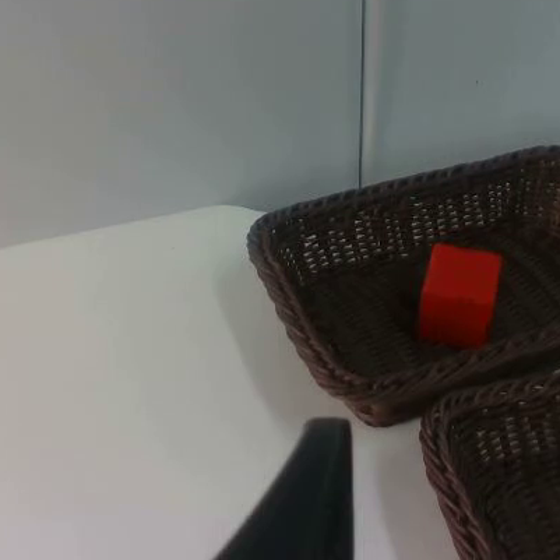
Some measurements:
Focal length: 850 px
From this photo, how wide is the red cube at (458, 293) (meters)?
0.047m
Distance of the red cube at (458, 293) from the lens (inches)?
22.2in
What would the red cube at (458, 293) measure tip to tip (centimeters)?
6.7cm
